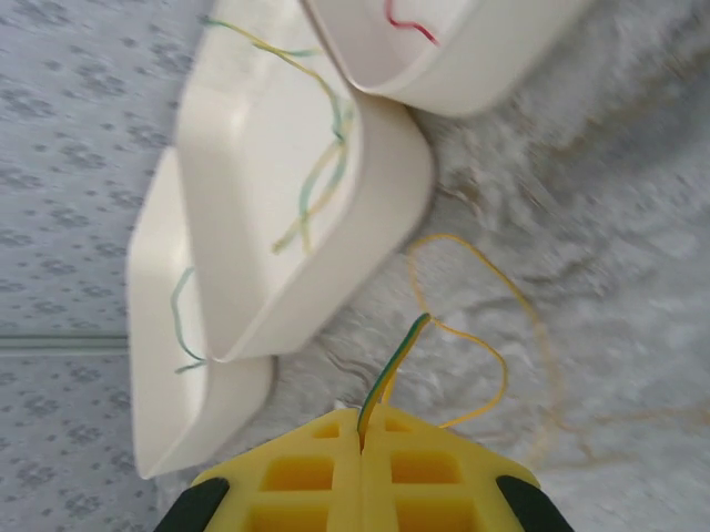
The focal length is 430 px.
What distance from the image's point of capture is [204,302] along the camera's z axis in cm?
40.7

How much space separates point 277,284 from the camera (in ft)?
1.453

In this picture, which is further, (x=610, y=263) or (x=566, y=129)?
(x=566, y=129)

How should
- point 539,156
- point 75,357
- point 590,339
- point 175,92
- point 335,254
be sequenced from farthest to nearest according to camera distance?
point 75,357 → point 175,92 → point 335,254 → point 539,156 → point 590,339

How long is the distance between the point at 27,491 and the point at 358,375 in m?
0.663

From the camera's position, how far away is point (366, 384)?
327 mm

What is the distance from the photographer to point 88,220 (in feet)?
2.118

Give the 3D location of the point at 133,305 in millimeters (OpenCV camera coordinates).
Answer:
(-329, 57, 636)

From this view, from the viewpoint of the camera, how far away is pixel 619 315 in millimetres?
196

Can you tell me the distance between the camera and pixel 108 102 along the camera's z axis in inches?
20.58

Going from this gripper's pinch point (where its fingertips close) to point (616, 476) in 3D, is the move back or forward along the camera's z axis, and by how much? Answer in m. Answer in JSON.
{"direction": "forward", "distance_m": 0.097}

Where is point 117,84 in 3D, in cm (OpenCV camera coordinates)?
(-28.5, -21.7, 51.1)

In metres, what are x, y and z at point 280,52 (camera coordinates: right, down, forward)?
(-0.088, -0.245, 0.494)

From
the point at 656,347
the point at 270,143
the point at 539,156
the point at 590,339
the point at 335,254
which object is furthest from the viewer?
the point at 270,143

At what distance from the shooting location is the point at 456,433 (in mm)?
259

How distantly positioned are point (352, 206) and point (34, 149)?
1.673 feet

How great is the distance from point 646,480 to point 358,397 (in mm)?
194

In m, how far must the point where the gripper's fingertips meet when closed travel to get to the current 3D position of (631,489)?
0.162

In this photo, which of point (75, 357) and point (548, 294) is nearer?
point (548, 294)

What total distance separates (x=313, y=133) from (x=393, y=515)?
399 mm

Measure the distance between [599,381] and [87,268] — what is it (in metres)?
0.768

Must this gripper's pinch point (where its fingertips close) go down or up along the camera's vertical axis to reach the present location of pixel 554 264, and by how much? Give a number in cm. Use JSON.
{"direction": "up", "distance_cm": 3.7}

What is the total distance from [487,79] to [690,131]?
9.6 cm

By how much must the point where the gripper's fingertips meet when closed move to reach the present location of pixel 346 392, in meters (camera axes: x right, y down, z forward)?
(-0.009, 0.065, 0.251)

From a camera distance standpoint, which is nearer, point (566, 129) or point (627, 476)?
point (627, 476)

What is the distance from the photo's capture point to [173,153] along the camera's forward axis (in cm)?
56.2

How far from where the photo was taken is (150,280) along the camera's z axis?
676 millimetres
